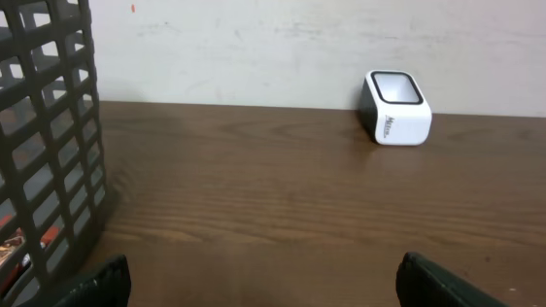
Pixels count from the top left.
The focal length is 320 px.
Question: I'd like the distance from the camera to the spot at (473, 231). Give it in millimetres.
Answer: I'd estimate 352 millimetres.

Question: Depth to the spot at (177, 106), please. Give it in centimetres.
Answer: Close to 58.2 centimetres.

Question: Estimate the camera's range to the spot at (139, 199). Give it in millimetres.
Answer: Its depth is about 357 millimetres.

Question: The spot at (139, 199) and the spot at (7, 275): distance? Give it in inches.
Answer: Approximately 7.8 inches.

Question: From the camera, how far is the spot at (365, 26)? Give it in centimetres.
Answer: Somewhere near 54.0 centimetres.

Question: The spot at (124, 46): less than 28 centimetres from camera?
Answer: No.

